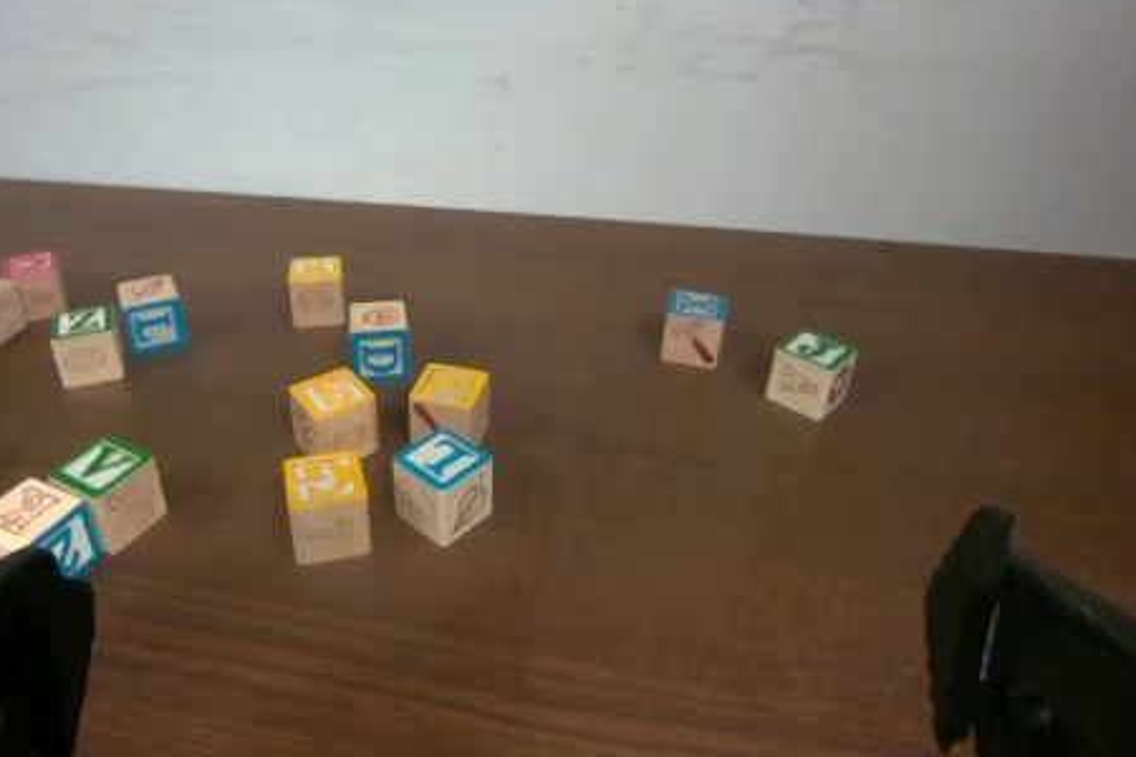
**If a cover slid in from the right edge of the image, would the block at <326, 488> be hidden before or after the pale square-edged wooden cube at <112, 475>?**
Before.

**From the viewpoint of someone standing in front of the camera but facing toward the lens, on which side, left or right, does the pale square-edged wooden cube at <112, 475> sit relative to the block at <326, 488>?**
Right.

